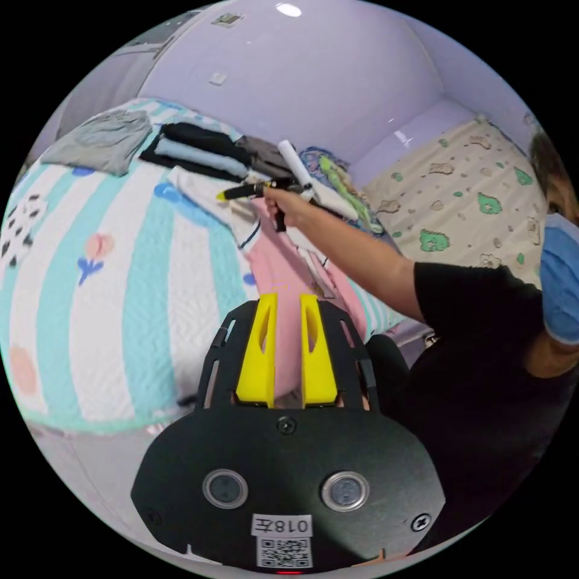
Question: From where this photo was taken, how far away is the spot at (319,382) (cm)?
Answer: around 6.7 centimeters

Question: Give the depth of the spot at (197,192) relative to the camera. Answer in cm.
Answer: around 37.4 centimeters

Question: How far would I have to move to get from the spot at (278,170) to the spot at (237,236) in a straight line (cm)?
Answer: around 43.4 centimeters

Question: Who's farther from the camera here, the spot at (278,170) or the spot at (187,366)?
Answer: the spot at (278,170)

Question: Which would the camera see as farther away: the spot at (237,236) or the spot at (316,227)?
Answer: the spot at (237,236)

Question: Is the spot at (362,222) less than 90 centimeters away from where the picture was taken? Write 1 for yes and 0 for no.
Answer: 0

